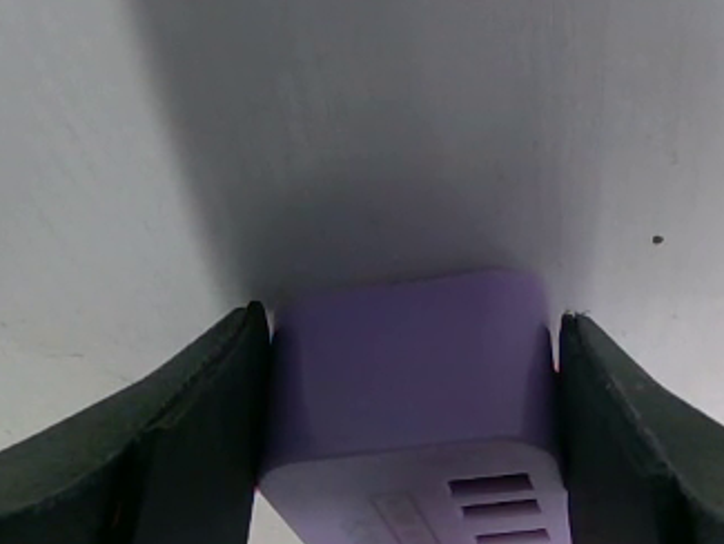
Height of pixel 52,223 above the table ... 0.000 m
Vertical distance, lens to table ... 0.094 m
